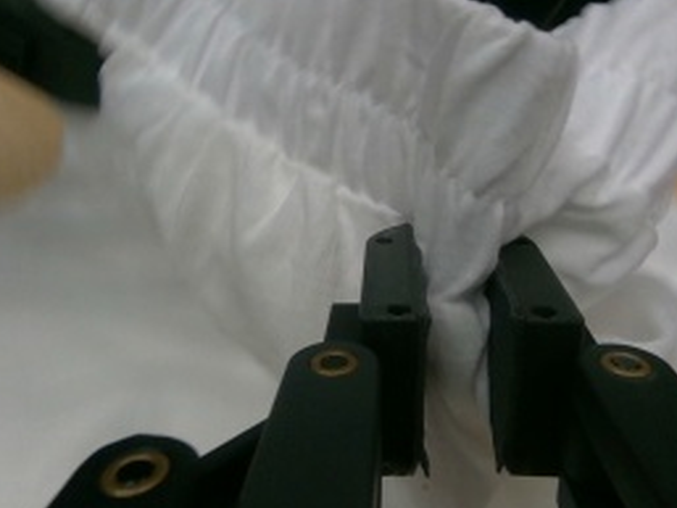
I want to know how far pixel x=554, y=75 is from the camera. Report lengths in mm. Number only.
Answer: 89
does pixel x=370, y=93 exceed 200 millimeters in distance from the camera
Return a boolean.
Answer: False
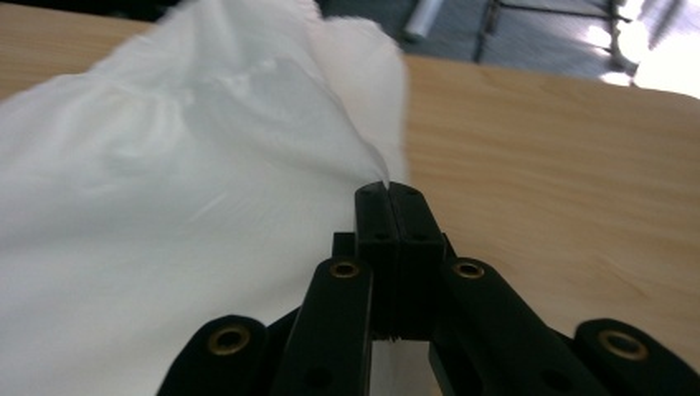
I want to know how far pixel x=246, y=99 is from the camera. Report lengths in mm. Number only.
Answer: 259
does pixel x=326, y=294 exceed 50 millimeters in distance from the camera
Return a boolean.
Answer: True
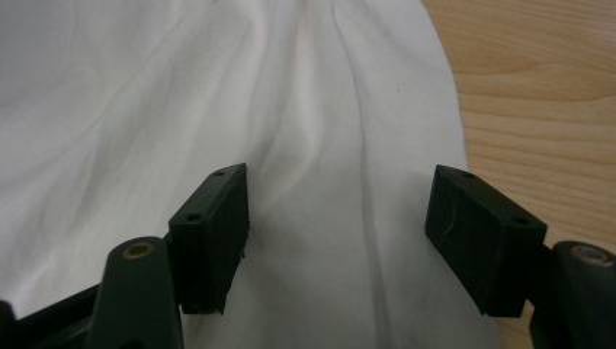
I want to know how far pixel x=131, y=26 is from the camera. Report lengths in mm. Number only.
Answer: 164
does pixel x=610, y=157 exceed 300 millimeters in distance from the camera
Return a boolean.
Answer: False
